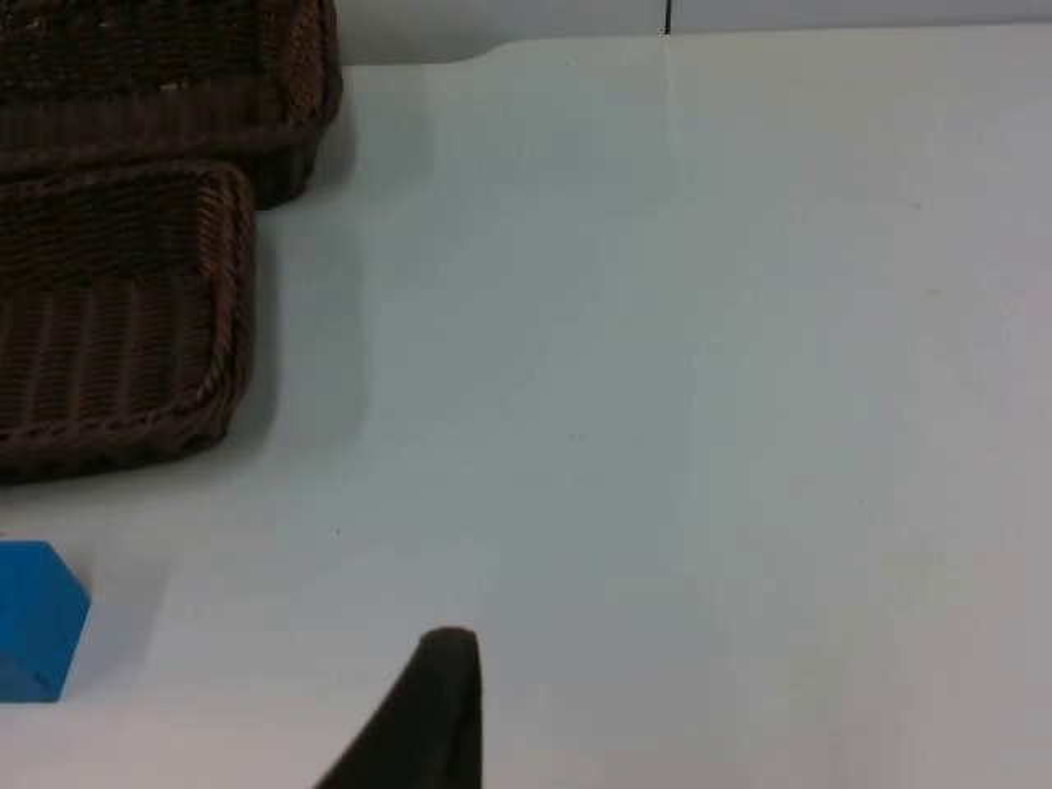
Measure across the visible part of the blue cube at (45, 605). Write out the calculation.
Real span ≈ 6.5 cm
Endpoints: (45, 543), (45, 701)
Span in the image = 701 - 543 = 158 px
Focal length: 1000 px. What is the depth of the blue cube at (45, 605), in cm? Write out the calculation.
Distance = focal length * real span / span in the image = 1000 * 6.5 / 158 = 41.1 cm
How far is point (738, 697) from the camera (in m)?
0.404
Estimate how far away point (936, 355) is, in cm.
51.6
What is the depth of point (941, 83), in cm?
67.3
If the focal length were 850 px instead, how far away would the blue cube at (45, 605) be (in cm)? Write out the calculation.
Distance = focal length * real span / span in the image = 850 * 6.5 / 158 = 35.0 cm
